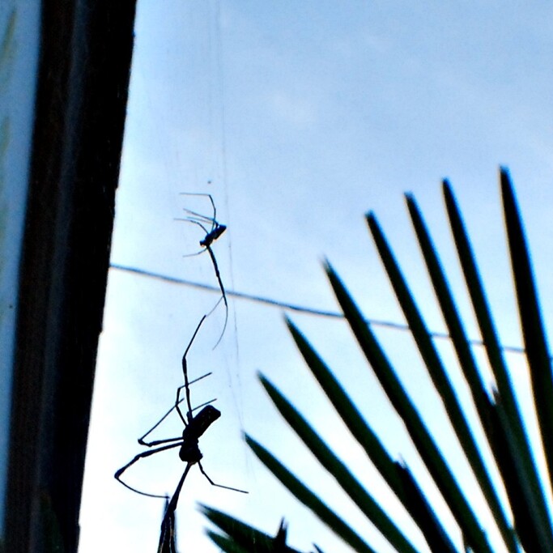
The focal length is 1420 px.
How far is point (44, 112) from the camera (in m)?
1.266
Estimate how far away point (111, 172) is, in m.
1.337
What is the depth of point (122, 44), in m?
1.328
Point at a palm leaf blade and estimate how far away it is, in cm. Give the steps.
Location: (497, 362)
Edges: (445, 180), (550, 542)
Span in the image = √((550 - 445)² + (542 - 180)²) = 377 px
Physical span ≈ 36.8 cm
Depth = focal length × physical span / span in the image = 1420 × 36.8 / 377 = 138.6 cm
